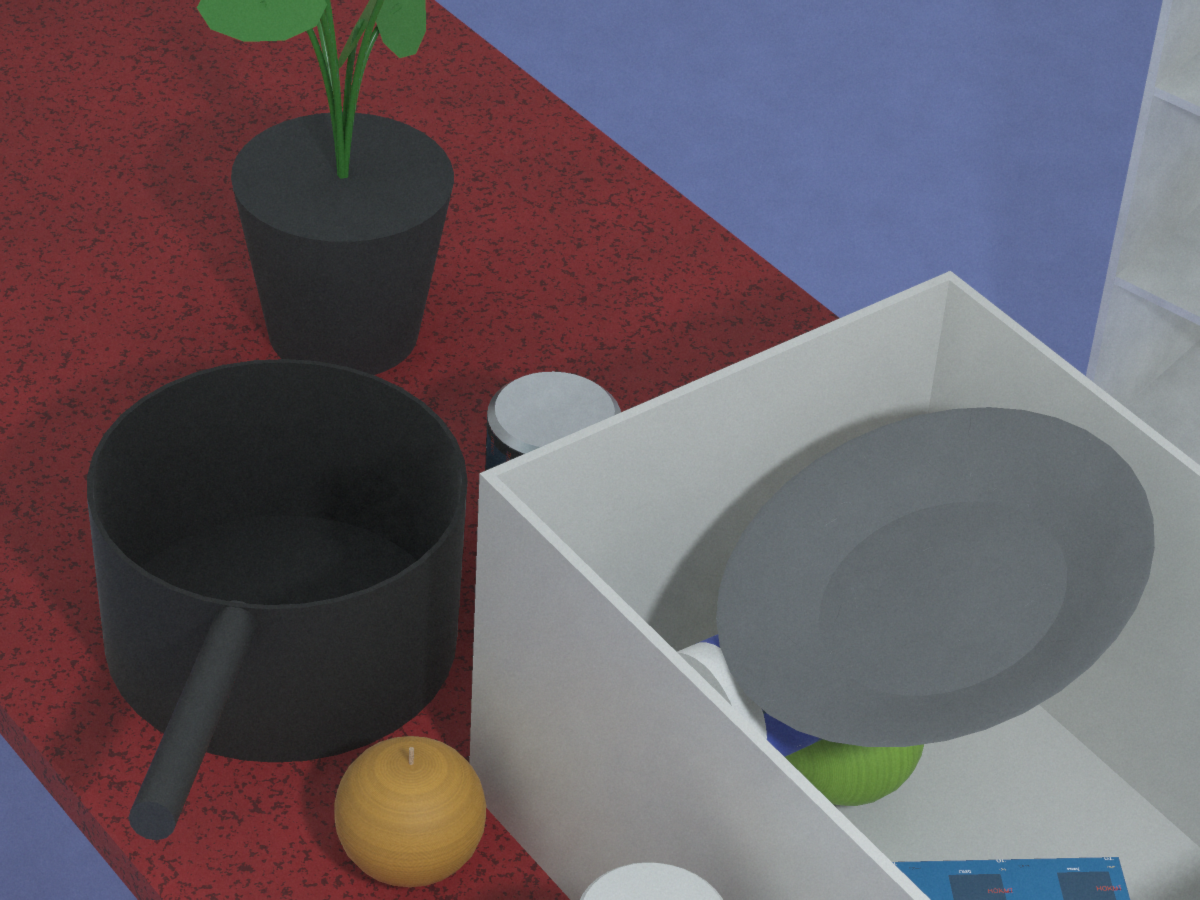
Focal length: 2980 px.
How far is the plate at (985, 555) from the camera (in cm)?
141.4
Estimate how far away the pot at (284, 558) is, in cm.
168.6
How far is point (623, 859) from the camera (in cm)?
144.8
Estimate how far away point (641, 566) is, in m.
1.540
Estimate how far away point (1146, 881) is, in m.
1.540
